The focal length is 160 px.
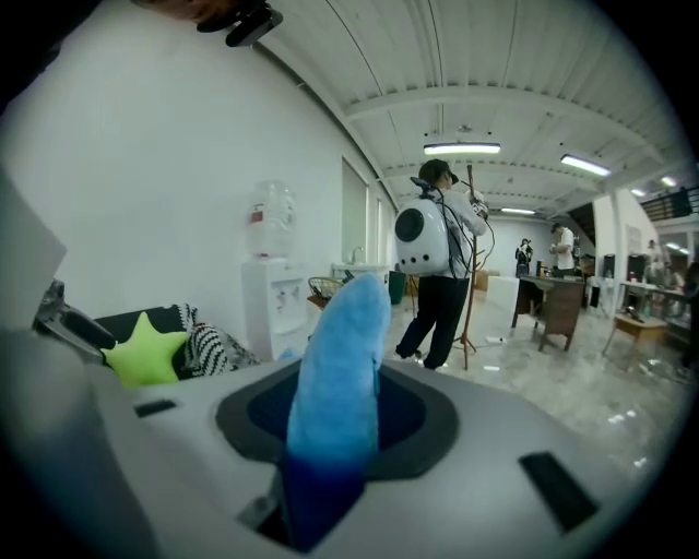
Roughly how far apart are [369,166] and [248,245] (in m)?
3.120

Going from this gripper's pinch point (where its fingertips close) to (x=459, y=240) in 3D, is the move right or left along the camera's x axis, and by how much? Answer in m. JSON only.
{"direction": "right", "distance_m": 0.745}

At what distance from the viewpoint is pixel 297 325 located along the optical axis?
1026 millimetres

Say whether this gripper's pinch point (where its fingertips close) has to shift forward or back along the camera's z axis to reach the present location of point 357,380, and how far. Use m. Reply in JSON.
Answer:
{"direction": "back", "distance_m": 0.031}

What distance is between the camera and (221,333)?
0.605m

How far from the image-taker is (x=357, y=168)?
2.482 metres

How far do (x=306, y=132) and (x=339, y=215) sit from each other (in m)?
1.001

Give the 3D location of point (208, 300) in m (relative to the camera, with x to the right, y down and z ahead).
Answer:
(-0.710, 0.109, 0.745)

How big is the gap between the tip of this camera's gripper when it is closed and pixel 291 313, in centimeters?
93.1

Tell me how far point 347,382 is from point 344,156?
2.673 meters

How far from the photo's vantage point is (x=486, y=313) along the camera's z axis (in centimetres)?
229.7

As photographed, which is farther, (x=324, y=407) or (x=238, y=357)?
(x=238, y=357)

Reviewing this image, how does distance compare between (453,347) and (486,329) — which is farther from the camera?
(486,329)

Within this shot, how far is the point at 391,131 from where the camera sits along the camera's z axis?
2.019 m

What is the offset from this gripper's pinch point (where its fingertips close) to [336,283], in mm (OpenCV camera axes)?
(-19, -33, 983)

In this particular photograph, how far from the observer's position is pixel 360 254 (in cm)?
235.5

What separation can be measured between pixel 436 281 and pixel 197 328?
1.366 m

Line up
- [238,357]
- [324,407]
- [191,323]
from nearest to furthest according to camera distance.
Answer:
[324,407]
[238,357]
[191,323]

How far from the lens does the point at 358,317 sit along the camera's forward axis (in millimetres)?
90

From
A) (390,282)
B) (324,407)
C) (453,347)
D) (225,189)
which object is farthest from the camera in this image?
(390,282)

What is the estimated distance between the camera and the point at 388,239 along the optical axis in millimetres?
4672

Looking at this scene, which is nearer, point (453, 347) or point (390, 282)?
point (453, 347)

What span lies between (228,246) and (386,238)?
163.85 inches

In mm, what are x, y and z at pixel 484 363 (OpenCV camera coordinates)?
(1265, 729, 1096)

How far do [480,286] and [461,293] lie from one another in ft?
16.211

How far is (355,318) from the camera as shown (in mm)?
90

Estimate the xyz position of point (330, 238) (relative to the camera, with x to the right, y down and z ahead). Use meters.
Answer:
(-0.118, -0.474, 1.835)
